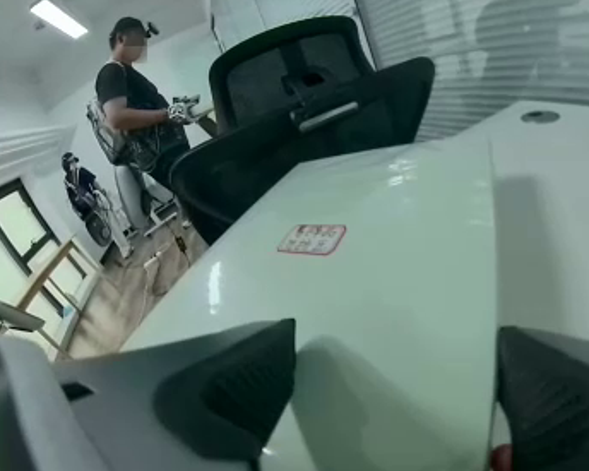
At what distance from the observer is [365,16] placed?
62.3 centimetres

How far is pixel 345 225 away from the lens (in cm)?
14.3

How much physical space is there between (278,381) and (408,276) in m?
0.07

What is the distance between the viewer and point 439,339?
8.7 cm

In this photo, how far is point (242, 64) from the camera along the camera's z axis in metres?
0.38

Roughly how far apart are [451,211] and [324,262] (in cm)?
7.1

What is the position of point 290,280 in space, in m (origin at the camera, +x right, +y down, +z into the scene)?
(-0.003, 0.023, 0.139)

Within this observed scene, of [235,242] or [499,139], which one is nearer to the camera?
[235,242]

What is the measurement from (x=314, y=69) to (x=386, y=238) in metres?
0.34

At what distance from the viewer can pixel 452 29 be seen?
395 millimetres

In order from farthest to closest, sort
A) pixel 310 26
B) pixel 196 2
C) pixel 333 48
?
pixel 196 2
pixel 333 48
pixel 310 26

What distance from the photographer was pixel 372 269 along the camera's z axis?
11.9cm

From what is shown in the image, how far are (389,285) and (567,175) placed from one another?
9.80 inches

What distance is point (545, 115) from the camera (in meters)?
0.25

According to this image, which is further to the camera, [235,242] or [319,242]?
[235,242]

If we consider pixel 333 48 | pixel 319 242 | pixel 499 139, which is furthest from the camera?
pixel 333 48

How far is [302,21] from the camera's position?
1.099 feet

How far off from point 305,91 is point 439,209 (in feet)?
0.92

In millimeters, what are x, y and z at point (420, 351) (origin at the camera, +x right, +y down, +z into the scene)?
(45, 47, 88)

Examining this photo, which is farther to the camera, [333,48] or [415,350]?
[333,48]

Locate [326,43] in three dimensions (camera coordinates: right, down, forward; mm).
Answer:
(32, -328, 378)

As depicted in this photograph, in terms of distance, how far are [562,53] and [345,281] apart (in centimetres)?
53.6

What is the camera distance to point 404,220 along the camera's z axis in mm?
125
